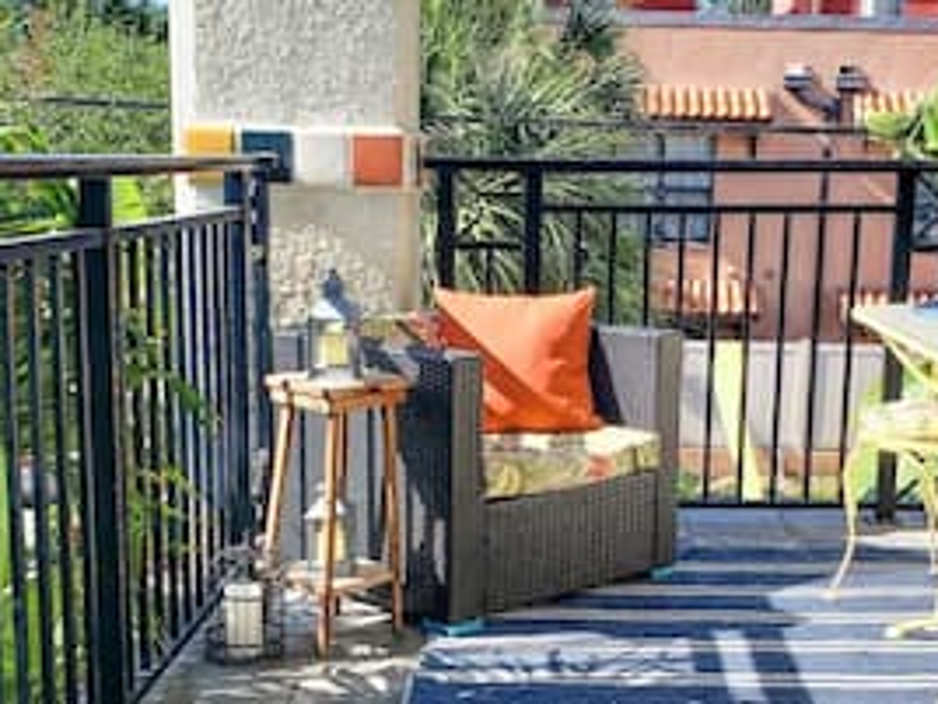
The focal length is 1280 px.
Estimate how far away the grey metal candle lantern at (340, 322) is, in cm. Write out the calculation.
Edges: (333, 268), (336, 376)
Actual size: about 24.9 cm
Apparent size = sqrt((336 - 333)^2 + (376 - 268)^2) = 108 px
Distance from the camera = focal length * actual size / apparent size = 1280 * 24.9 / 108 = 295.1 cm
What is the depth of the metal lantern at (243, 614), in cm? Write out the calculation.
Edges: (243, 580), (243, 658)
Actual size: about 17.4 cm
Apparent size = 658 - 580 = 78 px
Distance from the camera = focal length * actual size / apparent size = 1280 * 17.4 / 78 = 285.5 cm
